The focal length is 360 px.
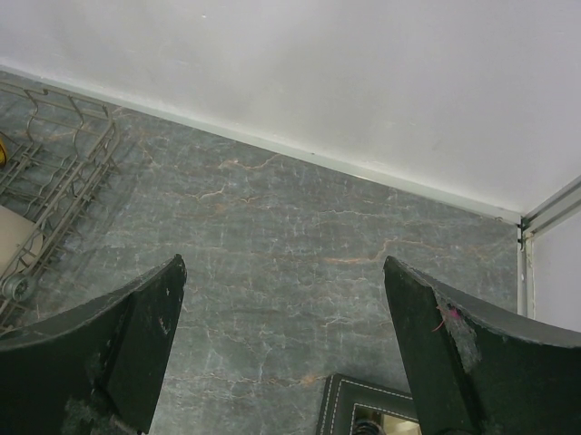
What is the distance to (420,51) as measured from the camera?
0.43 meters

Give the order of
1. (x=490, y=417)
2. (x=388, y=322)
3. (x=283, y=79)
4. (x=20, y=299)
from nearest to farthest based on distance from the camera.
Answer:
(x=490, y=417) < (x=20, y=299) < (x=388, y=322) < (x=283, y=79)

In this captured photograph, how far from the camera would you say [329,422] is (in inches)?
14.58

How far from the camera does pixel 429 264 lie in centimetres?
54.1

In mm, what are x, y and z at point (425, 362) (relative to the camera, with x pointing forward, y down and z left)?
(107, 44, -42)

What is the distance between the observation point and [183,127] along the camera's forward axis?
63.6 cm

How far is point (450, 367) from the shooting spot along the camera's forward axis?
9.1cm

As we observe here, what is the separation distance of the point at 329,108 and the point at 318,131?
0.06 metres

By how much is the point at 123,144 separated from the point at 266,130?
0.818ft

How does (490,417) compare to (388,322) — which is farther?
(388,322)

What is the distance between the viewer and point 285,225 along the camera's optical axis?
21.89 inches

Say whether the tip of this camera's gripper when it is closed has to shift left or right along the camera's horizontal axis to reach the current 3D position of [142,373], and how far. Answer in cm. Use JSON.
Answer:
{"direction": "left", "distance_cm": 4.2}

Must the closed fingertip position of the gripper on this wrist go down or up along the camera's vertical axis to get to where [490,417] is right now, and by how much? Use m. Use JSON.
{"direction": "down", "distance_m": 0.022}

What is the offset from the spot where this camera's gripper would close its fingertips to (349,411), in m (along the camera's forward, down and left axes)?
(0.218, 0.182, -0.066)

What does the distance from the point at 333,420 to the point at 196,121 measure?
521 millimetres

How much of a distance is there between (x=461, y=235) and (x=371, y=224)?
14.7 centimetres

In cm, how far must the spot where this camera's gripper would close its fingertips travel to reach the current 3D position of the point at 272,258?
38.1

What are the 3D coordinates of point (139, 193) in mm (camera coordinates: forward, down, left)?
(565, -39, 239)

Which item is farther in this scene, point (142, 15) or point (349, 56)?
point (142, 15)

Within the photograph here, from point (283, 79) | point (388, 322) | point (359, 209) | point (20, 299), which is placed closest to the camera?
point (20, 299)

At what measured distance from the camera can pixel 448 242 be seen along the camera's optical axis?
1.840 feet

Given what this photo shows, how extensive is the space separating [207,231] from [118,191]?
0.533 feet

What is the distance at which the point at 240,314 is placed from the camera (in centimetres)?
48.5

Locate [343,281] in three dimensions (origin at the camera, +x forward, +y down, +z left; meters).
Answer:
(0.518, 0.092, -0.080)

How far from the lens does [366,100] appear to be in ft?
1.69

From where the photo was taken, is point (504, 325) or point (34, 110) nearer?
point (504, 325)

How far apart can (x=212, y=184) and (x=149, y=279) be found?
478 millimetres
